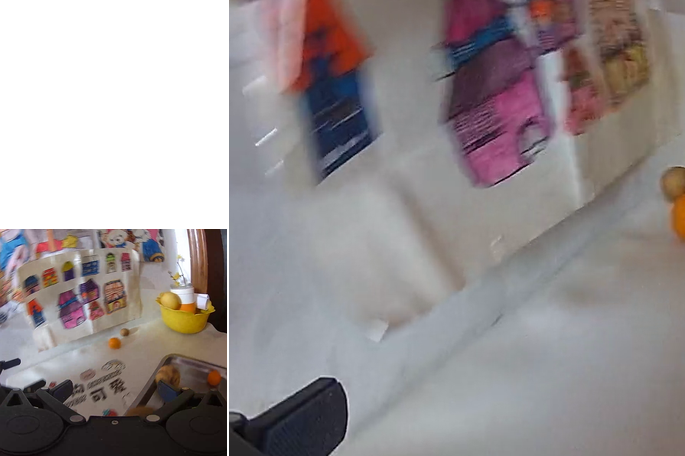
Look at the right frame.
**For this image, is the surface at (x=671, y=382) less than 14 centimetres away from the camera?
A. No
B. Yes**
A.

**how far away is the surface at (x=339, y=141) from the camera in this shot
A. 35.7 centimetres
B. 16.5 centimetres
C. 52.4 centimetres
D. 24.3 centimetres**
D.

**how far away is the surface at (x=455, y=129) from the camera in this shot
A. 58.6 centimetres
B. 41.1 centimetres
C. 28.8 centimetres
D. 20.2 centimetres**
C.

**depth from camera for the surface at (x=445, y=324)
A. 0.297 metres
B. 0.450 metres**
A.

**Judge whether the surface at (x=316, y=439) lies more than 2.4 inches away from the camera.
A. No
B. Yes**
B.

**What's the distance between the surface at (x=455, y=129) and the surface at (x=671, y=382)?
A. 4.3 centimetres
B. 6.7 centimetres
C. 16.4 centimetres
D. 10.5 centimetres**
C.

